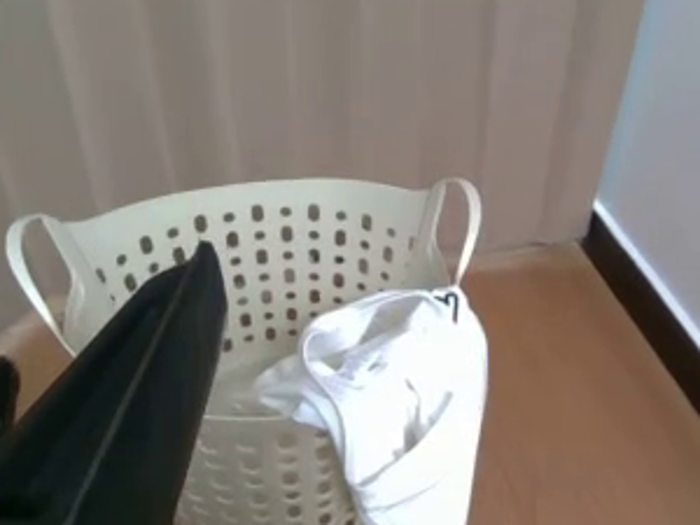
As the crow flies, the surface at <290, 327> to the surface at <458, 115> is 40.3 cm.
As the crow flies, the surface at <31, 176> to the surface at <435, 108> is 57.0 cm.
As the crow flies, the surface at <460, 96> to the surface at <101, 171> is 51.3 cm.
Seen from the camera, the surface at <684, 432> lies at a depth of 105.4 cm.
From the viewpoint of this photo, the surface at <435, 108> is 113.3 cm away.
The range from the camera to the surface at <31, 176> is 111.3 cm.
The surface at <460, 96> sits 112.8 cm from the camera.
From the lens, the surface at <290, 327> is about 110.0 cm away.
